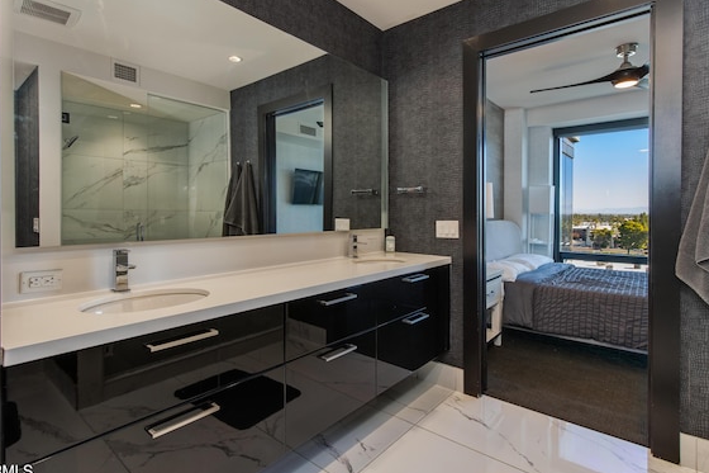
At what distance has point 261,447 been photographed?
143 cm

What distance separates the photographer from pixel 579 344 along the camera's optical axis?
3324 millimetres

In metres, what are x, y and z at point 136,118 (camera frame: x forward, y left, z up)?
(1.57, 0.94, 0.51)

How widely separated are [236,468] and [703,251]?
83.7 inches

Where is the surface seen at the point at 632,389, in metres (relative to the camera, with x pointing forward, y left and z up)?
(2.55, -1.84, -1.01)

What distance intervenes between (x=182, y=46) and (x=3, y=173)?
0.91m

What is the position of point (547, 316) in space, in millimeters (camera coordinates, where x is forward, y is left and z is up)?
(3201, -1626, -668)

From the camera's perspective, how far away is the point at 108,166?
4.92 ft

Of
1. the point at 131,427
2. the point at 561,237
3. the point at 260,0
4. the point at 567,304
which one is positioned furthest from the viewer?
the point at 561,237

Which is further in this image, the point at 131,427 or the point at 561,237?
the point at 561,237

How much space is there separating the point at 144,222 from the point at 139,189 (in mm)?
144

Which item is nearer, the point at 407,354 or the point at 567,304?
the point at 407,354

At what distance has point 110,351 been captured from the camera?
1.05 meters

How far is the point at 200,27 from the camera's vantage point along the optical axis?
5.75 feet

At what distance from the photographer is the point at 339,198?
256 cm

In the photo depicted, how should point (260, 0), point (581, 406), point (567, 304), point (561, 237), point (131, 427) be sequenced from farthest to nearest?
point (561, 237), point (567, 304), point (581, 406), point (260, 0), point (131, 427)

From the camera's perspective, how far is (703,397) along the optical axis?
1.78 meters

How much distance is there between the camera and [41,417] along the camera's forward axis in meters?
0.94

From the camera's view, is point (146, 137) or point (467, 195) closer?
point (146, 137)

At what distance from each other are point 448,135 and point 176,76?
1669mm

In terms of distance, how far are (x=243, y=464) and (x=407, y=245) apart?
1804 millimetres

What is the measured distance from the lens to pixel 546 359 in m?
3.05

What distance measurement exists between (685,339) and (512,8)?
6.55ft
